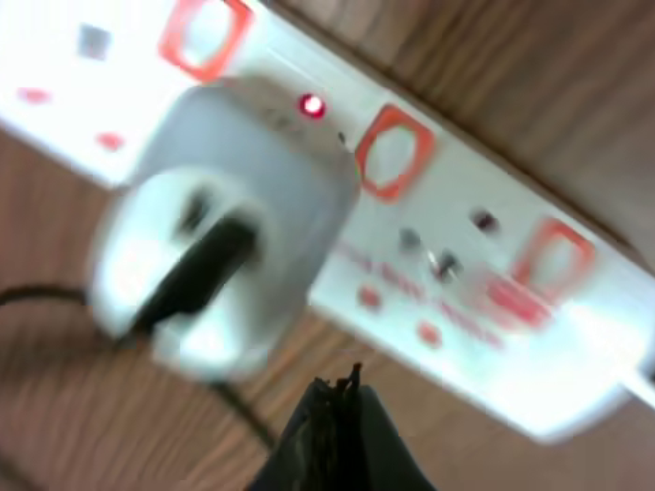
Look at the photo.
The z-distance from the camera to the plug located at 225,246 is 8.3 centimeters.
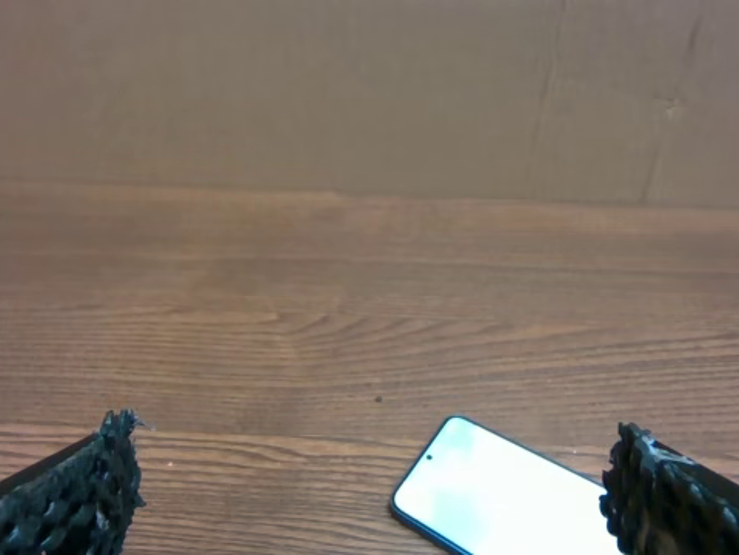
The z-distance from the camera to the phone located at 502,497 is 25.6 centimeters.
